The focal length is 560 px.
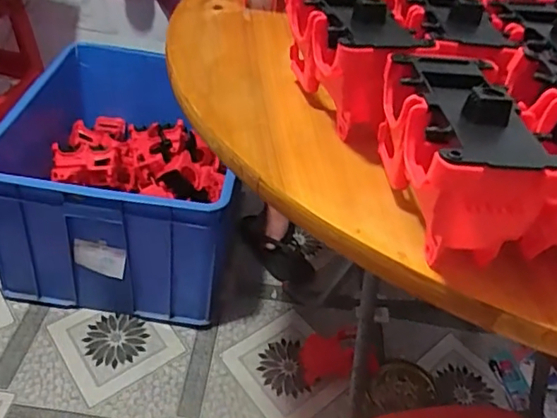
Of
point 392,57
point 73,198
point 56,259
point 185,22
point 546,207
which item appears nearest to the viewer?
point 546,207

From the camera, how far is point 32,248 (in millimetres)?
1102

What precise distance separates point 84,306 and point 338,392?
1.847ft

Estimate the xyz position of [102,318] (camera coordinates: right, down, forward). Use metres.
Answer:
(-0.380, 0.236, 1.198)

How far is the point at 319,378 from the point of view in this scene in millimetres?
1129

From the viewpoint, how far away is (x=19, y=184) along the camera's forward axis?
99.3 centimetres

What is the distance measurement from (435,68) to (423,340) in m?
0.978

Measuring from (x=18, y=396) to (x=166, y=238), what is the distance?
401 mm

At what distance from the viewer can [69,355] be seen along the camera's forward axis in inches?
43.81

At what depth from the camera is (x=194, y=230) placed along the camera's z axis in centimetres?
103.0

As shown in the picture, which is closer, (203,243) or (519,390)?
(203,243)

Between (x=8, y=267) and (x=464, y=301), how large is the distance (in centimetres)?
106.8

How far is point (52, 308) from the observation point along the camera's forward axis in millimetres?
1187

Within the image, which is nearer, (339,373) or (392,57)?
(392,57)

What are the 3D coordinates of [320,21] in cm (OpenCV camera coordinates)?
(3.5, -15.8, 47.2)

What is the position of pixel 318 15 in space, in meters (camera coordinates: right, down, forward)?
(0.033, -0.162, 0.470)

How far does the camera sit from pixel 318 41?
0.481m

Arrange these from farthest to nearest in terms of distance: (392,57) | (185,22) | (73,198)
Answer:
(73,198) > (185,22) > (392,57)

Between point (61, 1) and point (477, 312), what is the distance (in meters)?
1.634

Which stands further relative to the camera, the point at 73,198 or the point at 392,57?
the point at 73,198

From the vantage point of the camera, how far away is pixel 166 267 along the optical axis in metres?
1.109

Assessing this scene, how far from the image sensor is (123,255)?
42.89 inches

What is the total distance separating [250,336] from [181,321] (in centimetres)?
15.3
